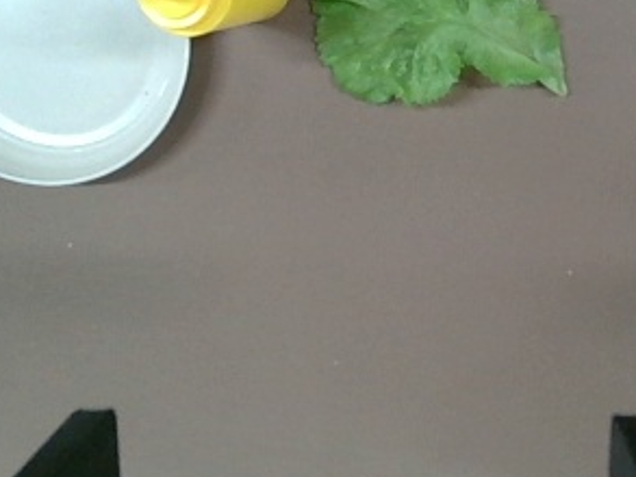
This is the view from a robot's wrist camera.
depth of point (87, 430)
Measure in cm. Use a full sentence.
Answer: Relative to the camera, point (87, 430) sits at a depth of 15.0 centimetres.
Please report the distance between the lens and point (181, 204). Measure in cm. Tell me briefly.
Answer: Point (181, 204) is at a depth of 58.4 centimetres.
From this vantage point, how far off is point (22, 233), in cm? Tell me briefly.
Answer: From the lens, point (22, 233) is about 61.2 centimetres away.
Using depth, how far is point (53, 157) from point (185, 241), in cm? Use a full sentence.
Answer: Measured in 3D, the distance from point (53, 157) to point (185, 241) is 10.2 centimetres.
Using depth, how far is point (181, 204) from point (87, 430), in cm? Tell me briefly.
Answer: The estimated distance from point (87, 430) to point (181, 204) is 44.1 centimetres.
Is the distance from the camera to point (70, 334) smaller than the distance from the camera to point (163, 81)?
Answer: no
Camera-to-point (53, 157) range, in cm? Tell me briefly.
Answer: The camera's distance to point (53, 157) comes out to 57.6 centimetres.
